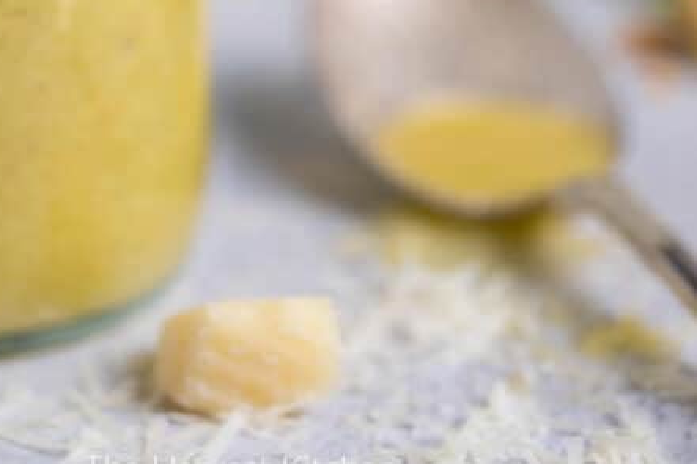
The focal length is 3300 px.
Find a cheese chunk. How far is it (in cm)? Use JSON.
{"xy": [249, 354], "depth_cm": 45.1}
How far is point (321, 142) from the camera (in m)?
0.538
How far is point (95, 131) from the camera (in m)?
0.466
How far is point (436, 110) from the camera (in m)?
0.533
